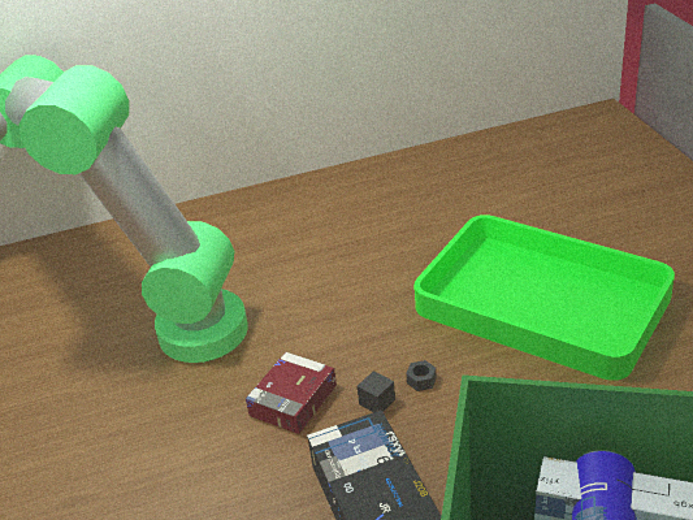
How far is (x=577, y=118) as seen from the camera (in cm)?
159.8

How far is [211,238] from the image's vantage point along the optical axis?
1168mm

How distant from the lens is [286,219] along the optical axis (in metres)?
1.43

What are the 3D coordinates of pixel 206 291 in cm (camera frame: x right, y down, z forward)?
(-16.6, 3.8, 112.5)

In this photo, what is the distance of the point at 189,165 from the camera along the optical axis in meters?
1.47

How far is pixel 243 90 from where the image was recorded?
1422 mm

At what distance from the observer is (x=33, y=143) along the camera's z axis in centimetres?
104.0

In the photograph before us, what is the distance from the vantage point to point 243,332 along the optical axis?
3.983ft

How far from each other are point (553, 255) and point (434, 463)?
0.40 metres

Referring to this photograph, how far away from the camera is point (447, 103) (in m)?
1.55

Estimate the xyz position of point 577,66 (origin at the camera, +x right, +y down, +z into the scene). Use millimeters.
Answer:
(395, -330, 1585)

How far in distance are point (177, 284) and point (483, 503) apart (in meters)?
0.45

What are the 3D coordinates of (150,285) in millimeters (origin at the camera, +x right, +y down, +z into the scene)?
(-234, 30, 1136)

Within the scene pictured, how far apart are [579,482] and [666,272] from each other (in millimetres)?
493

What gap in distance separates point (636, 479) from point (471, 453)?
15.3 cm

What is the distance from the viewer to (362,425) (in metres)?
1.01
